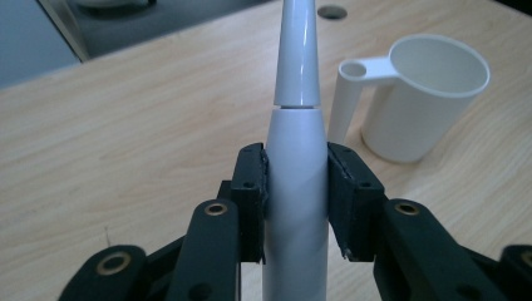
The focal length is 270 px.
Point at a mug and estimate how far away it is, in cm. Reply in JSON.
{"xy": [430, 75], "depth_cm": 25.2}
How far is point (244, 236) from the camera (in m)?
0.078
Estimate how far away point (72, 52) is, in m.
1.180
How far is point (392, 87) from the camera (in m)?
0.215
